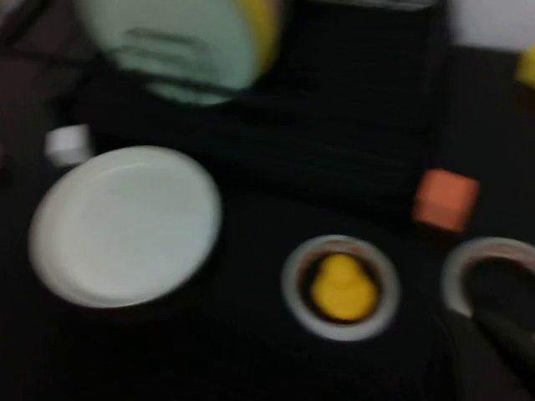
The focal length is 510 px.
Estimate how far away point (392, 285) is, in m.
0.426
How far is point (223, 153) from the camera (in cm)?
54.1
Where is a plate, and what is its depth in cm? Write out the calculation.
Position in the image: (126, 224)
Endpoints: (40, 280), (212, 180)
Apparent size = √((212 − 40)² + (280 − 180)²) = 199 px
True size ≈ 19.8 cm
Distance from the camera = focal length × true size / apparent size = 510 × 19.8 / 199 = 50.7 cm
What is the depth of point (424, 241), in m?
0.464
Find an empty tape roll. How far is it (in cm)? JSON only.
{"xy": [489, 271], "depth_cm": 43.2}
